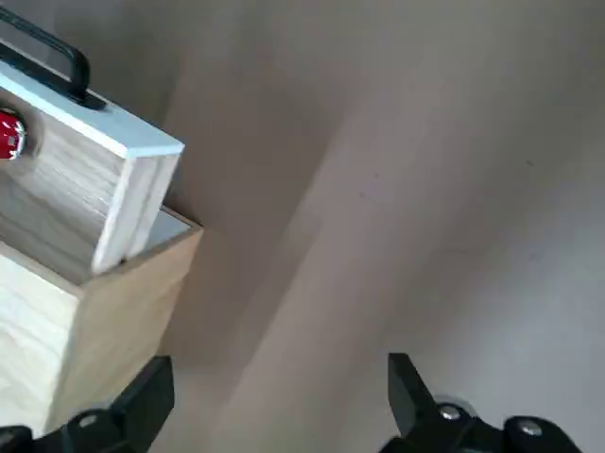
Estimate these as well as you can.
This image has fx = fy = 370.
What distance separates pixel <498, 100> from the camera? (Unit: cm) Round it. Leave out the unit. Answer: 36
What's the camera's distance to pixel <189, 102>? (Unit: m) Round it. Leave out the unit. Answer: 0.44
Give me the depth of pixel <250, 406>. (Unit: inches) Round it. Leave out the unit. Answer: 22
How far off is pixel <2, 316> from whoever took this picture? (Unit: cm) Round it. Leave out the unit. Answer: 31
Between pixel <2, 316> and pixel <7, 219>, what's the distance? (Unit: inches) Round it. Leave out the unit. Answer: 5
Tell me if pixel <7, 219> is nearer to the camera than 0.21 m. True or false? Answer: False
